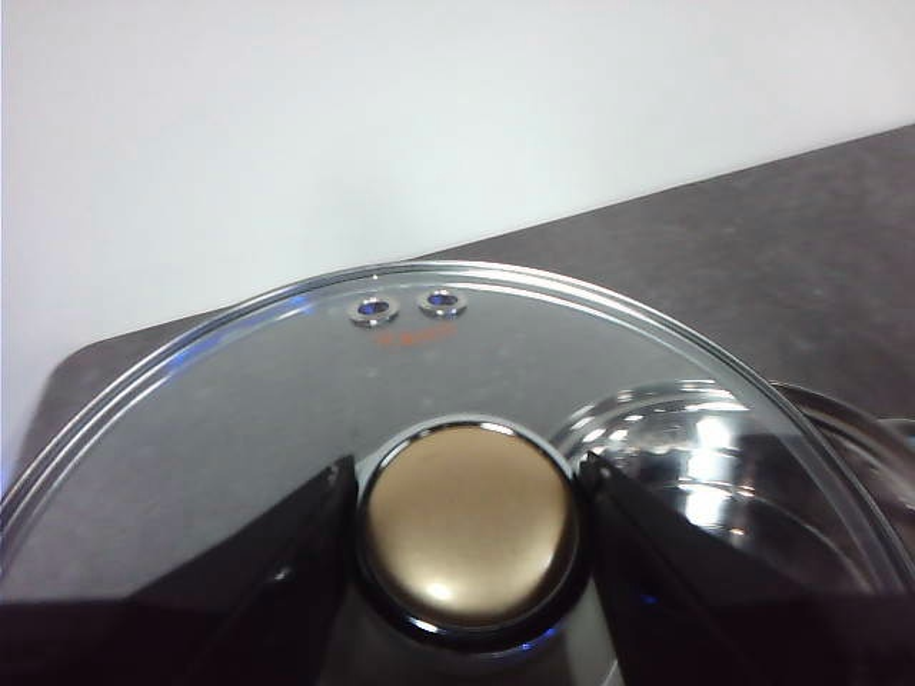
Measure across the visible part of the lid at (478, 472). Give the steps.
Real size: about 21.6 cm
Edges: (25, 472), (848, 472)
Apparent size = 848 - 25 = 823 px
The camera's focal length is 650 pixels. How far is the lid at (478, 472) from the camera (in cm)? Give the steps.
Distance from the camera = focal length * real size / apparent size = 650 * 21.6 / 823 = 17.1 cm
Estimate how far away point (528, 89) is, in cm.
79.7
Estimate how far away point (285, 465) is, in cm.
17.5
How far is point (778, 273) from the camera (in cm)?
74.2
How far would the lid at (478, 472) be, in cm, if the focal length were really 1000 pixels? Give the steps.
Distance from the camera = focal length * real size / apparent size = 1000 * 21.6 / 823 = 26.2 cm
